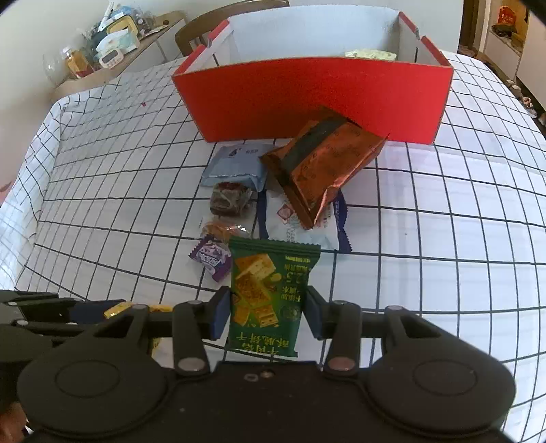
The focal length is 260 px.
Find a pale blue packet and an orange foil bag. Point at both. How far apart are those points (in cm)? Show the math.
Pale blue packet: pixel (235, 164), depth ≈ 25.3 cm
Orange foil bag: pixel (324, 170), depth ≈ 19.3 cm
Offset across the image ≈ 8.0 cm
Depth offset = 25.3 - 19.3 = 6.0 cm
Straight-line distance = √(offset across the image² + depth offset²) = √(8.0² + 6.0²) = 10.0 cm
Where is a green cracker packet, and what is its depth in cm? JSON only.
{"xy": [270, 293], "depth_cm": 13.2}
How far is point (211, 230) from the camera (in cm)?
22.9
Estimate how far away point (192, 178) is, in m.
0.285
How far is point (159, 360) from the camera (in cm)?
19.6
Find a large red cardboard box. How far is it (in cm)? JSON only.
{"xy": [307, 99], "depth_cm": 22.0}
